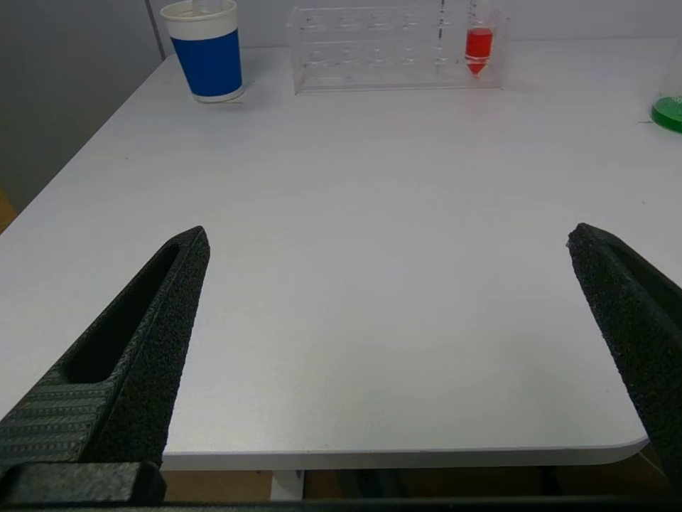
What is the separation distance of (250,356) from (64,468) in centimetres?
20.4

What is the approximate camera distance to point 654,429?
8.3cm

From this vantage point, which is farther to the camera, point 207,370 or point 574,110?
point 574,110

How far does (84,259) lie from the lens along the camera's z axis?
0.34m

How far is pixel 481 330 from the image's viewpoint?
0.875ft

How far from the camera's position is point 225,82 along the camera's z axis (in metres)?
0.52

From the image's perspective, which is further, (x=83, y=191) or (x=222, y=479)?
(x=83, y=191)

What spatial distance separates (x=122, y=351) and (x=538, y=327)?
0.24m

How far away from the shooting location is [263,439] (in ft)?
0.74

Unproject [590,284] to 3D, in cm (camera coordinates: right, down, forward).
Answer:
(6.1, 0.7, 10.9)

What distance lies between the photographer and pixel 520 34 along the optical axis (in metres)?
0.65

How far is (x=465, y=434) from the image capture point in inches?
8.69

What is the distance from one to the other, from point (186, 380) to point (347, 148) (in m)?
0.27

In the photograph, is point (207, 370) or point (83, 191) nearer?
point (207, 370)

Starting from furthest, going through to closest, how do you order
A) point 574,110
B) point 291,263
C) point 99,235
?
point 574,110, point 99,235, point 291,263

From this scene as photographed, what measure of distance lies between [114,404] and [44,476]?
14mm

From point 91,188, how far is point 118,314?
1.210ft

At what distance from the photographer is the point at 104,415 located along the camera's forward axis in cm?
7.1

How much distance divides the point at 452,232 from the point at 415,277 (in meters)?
0.06

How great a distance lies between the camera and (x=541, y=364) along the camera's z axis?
0.809ft

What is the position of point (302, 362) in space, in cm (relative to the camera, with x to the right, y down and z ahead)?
(-2.1, 5.9, 25.9)

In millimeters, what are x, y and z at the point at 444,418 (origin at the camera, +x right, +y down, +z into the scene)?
(52, 81, 228)

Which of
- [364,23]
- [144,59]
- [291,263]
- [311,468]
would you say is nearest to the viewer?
[311,468]
